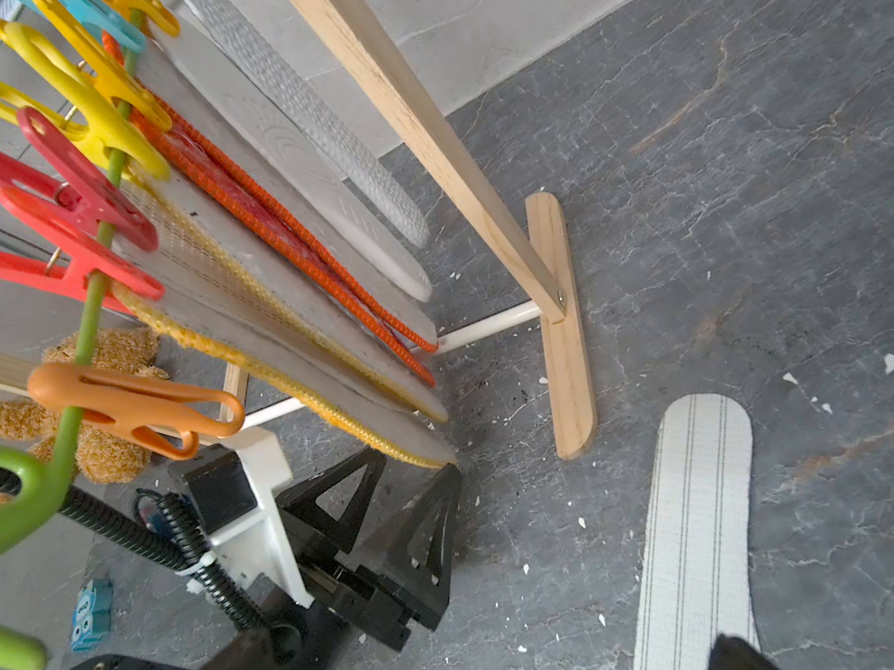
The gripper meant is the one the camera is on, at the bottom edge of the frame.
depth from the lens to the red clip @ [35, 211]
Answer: 5.7 in.
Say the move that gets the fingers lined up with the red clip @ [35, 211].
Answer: Left: 5.9 in, then up: 2.9 in.
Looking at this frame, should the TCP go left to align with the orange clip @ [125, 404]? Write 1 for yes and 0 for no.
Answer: 1
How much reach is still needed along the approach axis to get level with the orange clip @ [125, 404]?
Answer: 2.7 in.
